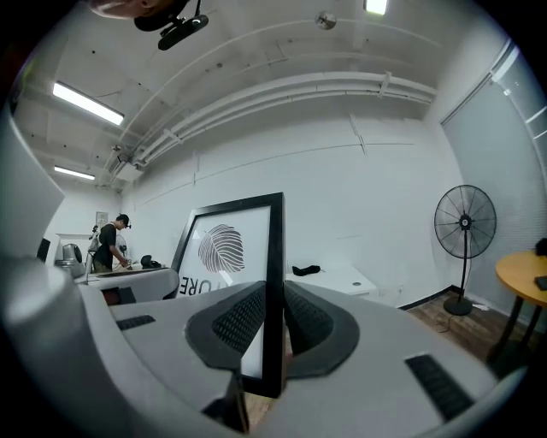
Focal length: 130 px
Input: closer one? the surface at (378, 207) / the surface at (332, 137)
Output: surface at (378, 207)
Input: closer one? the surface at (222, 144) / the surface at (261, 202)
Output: surface at (261, 202)
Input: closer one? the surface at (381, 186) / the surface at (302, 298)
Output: surface at (302, 298)
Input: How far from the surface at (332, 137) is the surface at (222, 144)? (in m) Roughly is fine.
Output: 1.7
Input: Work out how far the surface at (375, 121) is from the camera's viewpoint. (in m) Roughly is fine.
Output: 1.3
